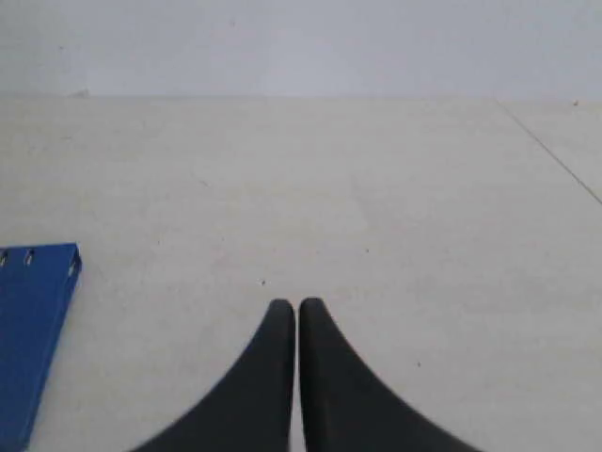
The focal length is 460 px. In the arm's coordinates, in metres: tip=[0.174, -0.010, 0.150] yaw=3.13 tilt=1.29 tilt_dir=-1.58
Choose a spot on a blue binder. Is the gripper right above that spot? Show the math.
Blue binder: pixel (33, 330)
Going straight down, the gripper lands: below the picture
Error right in the picture ~ -0.175 m
Error up in the picture ~ 0.129 m
Picture right, in the arm's axes = (cos(yaw), sin(yaw)) = (cos(3.13), sin(3.13)) = (-1.000, 0.012)
Picture up, in the arm's axes = (-sin(yaw), cos(yaw)) = (-0.012, -1.000)
Move = error right * picture right + error up * picture up = -0.175 * (-1.000, 0.012) + 0.129 * (-0.012, -1.000) = (0.173, -0.131) m
New position = tip + move = (0.174, -0.010) + (0.173, -0.131) = (0.347, -0.141) m
Distance to move = sqrt(0.173**2 + (-0.131)**2) = 0.217 m
Lined up (within 0.02 m)? 0.217 >= 0.02, so no
